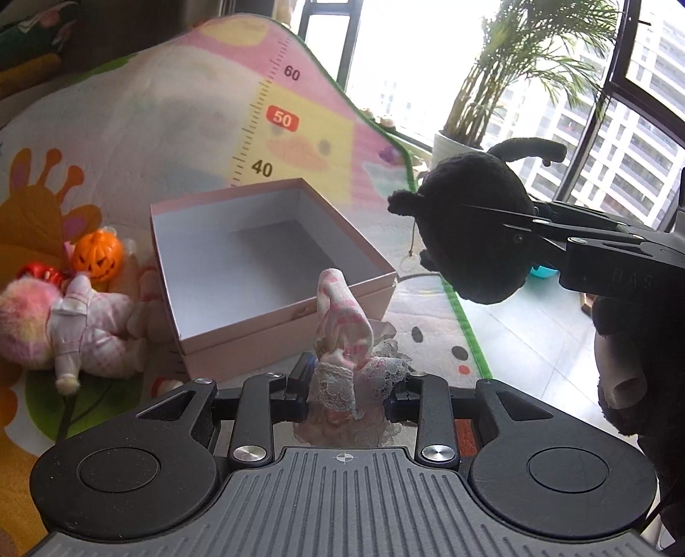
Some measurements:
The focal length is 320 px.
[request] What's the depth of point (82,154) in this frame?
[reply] The camera is 28.0 centimeters from point (82,154).
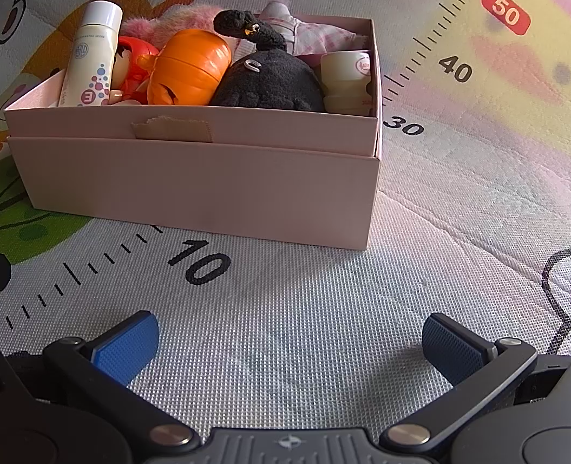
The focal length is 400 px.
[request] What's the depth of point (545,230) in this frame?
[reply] The camera is 19.7 centimeters from point (545,230).
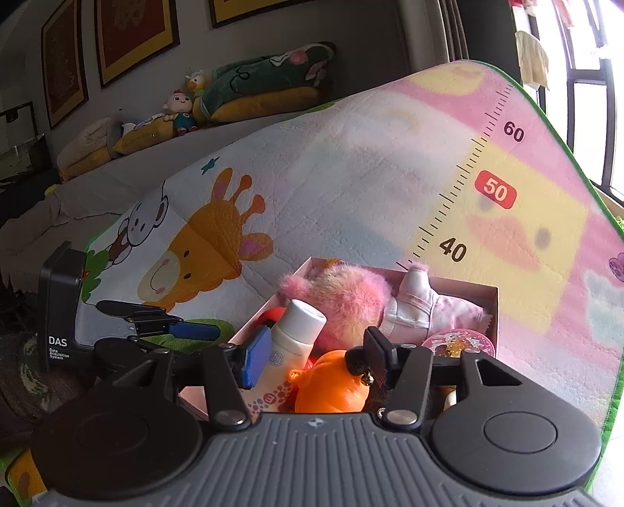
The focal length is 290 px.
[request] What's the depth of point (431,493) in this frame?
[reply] The camera is 3.6 centimeters from point (431,493).
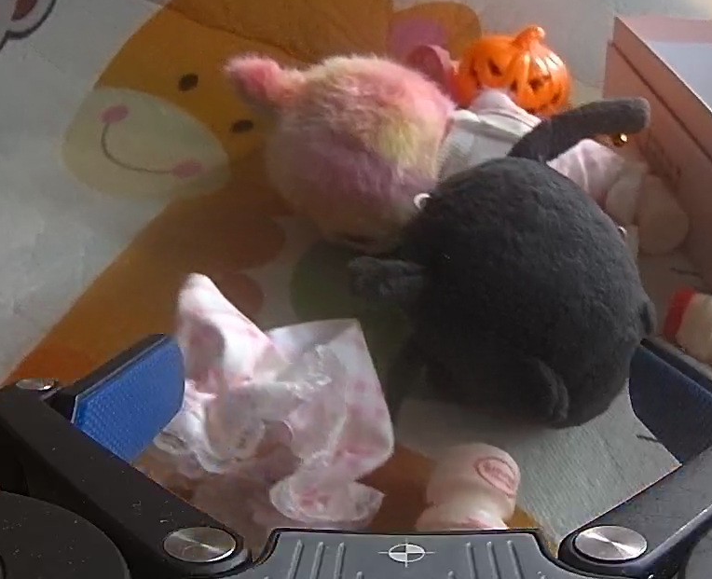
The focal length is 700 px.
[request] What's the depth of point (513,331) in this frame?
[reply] The camera is 19.4 centimeters from point (513,331).
